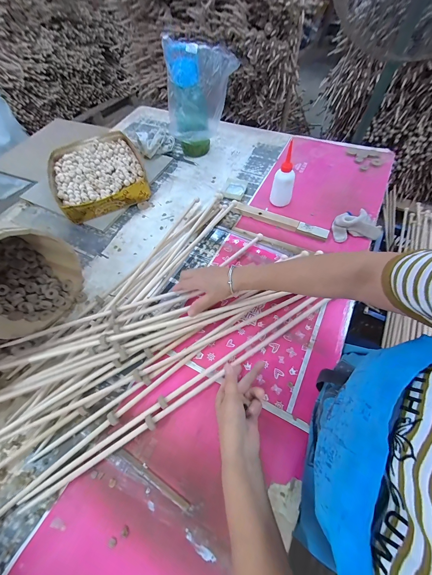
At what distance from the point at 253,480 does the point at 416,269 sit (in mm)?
335

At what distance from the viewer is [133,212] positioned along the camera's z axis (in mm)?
723

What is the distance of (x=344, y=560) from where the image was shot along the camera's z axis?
0.632ft

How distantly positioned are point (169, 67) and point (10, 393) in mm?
886

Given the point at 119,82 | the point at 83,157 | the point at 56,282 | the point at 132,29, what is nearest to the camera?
the point at 56,282

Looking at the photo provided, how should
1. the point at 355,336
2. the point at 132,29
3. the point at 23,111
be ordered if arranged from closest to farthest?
the point at 355,336 < the point at 132,29 < the point at 23,111

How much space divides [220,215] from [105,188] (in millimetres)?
394

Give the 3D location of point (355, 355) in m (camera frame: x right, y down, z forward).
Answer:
(0.276, 0.135, 0.454)

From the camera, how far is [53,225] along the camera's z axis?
2.366ft

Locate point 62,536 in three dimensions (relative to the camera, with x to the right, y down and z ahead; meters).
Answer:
(-0.235, 0.383, 0.350)

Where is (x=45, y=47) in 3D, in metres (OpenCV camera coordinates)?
(-1.231, -1.742, 1.652)

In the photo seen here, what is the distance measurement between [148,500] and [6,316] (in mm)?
482

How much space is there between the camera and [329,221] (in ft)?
2.103

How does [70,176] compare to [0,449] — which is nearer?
[0,449]

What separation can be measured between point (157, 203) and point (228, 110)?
921 mm

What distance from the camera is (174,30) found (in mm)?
1092

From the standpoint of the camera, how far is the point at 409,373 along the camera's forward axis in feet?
0.728

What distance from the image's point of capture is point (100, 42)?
6.221 ft

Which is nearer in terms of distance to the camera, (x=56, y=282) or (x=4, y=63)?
(x=56, y=282)

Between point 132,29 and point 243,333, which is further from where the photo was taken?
point 132,29

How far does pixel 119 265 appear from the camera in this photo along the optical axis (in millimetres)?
622

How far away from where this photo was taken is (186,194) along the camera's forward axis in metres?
0.745

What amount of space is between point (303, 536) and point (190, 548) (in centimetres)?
17.6
